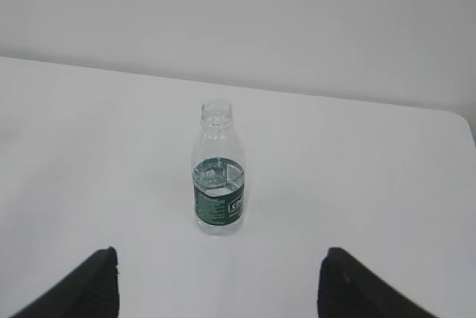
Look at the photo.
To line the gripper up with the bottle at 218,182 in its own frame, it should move 0.7 centimetres to the right and 10.0 centimetres down.
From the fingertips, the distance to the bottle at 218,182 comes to 29.1 centimetres.
